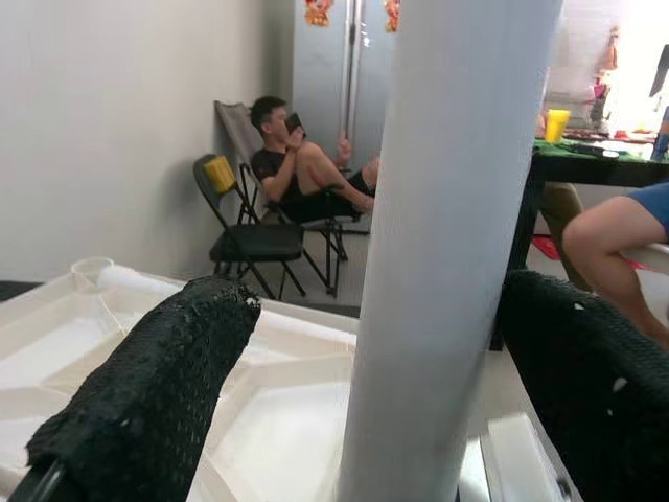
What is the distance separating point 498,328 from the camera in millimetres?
101

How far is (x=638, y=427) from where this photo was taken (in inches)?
2.29

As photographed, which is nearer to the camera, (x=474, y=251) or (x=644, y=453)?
(x=644, y=453)

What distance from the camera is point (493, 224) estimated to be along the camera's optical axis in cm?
7.8

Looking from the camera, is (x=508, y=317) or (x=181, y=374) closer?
(x=181, y=374)

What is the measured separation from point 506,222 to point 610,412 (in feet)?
0.115

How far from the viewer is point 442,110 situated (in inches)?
2.92

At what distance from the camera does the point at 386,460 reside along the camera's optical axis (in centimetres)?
8.9

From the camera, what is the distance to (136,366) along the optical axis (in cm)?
6.3

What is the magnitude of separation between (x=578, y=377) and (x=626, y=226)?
1.283 meters

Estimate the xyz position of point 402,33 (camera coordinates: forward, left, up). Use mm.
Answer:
(78, -12, 40)

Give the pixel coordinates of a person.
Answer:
(304, 173)

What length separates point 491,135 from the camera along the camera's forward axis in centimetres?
7.4

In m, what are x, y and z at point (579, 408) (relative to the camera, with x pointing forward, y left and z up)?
(0.070, -0.040, -0.026)

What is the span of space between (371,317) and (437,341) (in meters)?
0.015

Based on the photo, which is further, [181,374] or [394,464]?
[394,464]

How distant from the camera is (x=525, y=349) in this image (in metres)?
0.090
